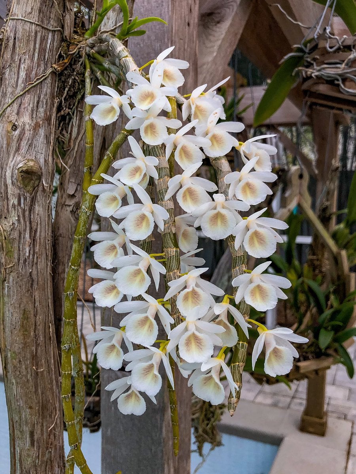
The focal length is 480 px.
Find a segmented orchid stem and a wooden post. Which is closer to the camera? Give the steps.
Segmented orchid stem: pixel (170, 267), depth ~ 58.3 cm
Wooden post: pixel (315, 405), depth ~ 171.3 cm
Comparison: 58.3 < 171.3
Closer to the camera: segmented orchid stem
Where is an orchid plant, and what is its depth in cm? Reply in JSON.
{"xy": [202, 212], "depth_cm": 56.8}
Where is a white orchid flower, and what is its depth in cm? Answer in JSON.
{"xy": [141, 216], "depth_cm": 58.1}
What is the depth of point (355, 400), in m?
2.110
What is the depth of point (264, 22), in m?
1.333
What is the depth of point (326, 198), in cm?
144.5
